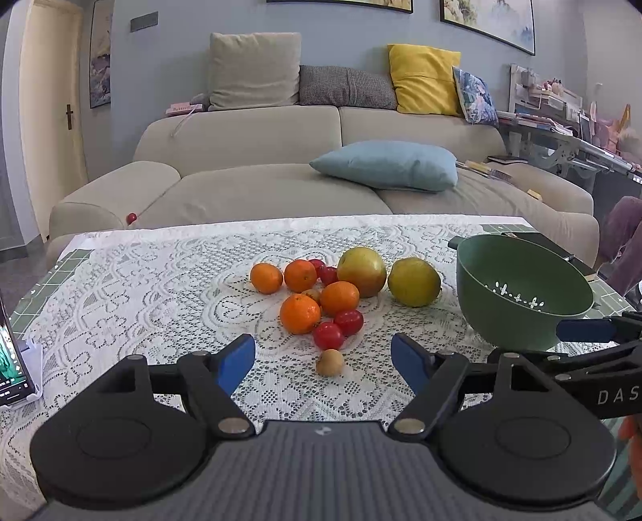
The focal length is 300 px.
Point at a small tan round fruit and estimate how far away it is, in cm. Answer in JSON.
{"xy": [331, 360], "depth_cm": 27.4}
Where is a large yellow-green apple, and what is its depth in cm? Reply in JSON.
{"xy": [362, 266], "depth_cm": 36.9}
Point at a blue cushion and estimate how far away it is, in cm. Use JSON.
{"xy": [404, 165], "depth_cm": 81.7}
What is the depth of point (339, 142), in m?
1.288
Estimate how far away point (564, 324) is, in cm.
17.7
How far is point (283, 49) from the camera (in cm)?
114.4
